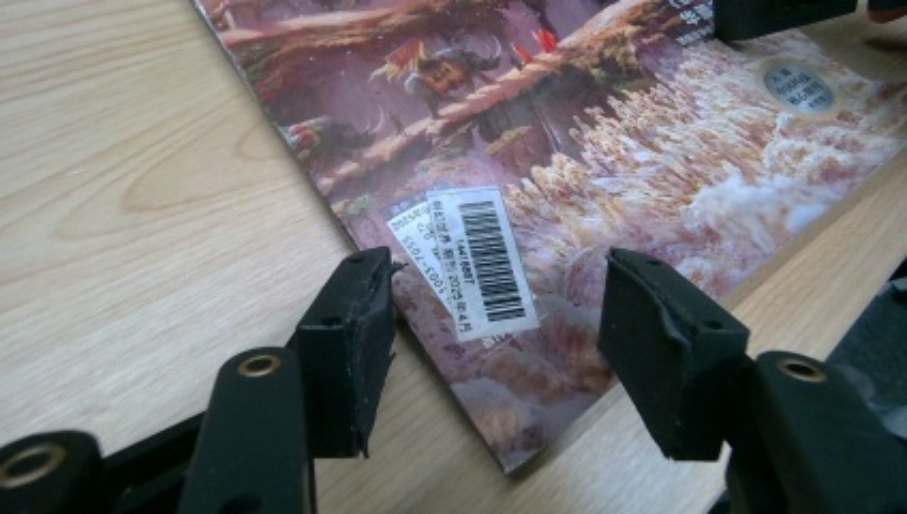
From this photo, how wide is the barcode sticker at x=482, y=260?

Maybe 1.7 cm.

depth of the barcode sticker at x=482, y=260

9.9 cm from the camera.

